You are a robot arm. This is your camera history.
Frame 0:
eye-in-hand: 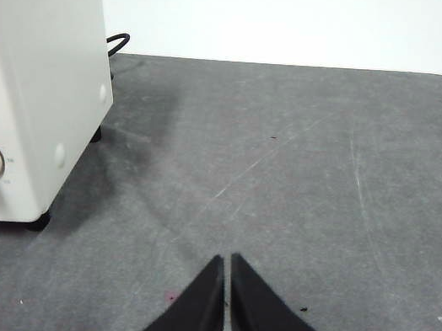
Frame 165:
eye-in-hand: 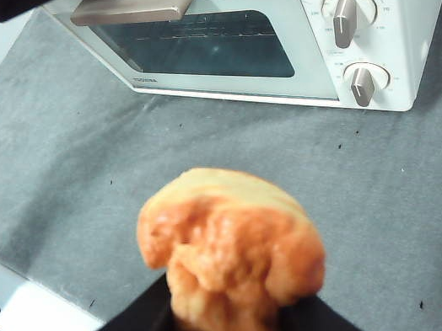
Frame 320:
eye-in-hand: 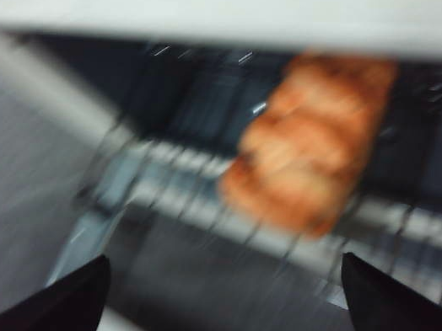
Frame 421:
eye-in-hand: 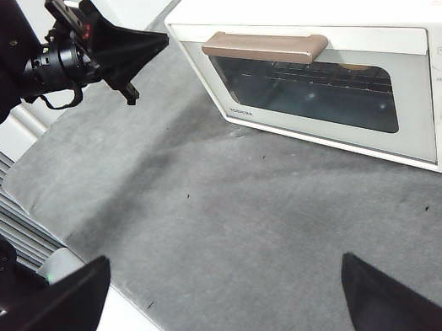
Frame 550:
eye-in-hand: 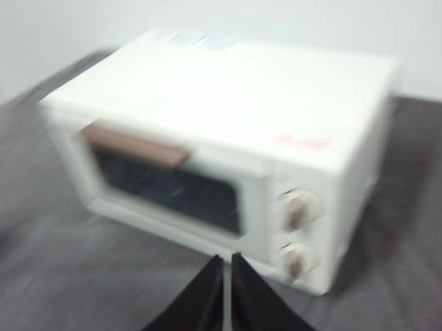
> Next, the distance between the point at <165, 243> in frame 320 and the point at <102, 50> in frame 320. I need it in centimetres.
About 15.7 centimetres
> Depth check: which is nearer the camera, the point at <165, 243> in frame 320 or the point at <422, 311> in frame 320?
The point at <422, 311> in frame 320
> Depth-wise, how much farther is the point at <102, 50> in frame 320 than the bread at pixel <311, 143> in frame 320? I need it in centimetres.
About 10.5 centimetres
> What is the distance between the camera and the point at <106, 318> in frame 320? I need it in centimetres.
About 30.7 centimetres
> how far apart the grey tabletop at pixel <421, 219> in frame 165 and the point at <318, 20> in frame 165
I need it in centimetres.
About 18.6 centimetres
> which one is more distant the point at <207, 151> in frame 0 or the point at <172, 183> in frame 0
The point at <207, 151> in frame 0
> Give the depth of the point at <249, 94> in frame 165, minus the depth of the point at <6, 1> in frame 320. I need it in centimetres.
27.7 centimetres
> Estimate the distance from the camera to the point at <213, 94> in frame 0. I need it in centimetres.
About 54.4 centimetres
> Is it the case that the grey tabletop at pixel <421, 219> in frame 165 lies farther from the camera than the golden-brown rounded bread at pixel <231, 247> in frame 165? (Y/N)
Y
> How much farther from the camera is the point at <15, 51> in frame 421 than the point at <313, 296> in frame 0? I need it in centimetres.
18.3 centimetres
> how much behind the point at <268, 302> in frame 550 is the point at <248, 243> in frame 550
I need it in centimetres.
About 33.6 centimetres
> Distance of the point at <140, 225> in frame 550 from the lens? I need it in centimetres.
About 54.5 centimetres
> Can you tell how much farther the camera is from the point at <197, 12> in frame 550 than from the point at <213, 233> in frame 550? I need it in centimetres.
About 38.8 centimetres
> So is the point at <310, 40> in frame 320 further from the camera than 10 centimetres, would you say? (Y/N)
N
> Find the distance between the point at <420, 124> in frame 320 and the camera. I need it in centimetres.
About 25.3 centimetres
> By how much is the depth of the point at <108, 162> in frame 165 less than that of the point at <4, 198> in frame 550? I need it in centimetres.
10.2 centimetres
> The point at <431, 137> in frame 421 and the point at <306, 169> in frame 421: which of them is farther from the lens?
The point at <306, 169> in frame 421
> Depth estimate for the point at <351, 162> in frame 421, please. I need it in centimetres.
About 46.2 centimetres
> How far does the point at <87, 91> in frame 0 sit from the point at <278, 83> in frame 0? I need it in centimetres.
About 34.5 centimetres
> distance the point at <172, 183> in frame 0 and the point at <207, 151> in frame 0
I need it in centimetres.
About 7.1 centimetres
